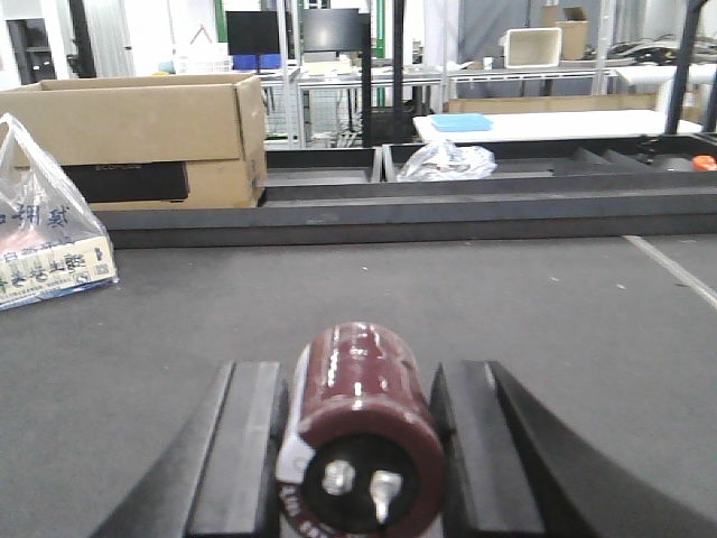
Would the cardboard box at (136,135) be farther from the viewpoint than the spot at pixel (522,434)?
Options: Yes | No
Yes
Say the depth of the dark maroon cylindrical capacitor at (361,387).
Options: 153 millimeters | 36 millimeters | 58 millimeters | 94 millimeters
94 millimeters
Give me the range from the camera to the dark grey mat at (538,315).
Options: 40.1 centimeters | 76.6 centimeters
76.6 centimeters
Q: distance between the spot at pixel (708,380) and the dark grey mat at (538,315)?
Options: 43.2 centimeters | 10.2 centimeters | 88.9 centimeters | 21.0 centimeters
21.0 centimeters
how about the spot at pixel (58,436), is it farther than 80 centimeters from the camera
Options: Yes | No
No
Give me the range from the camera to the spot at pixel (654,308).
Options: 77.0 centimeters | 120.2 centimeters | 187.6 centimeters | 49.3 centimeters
77.0 centimeters
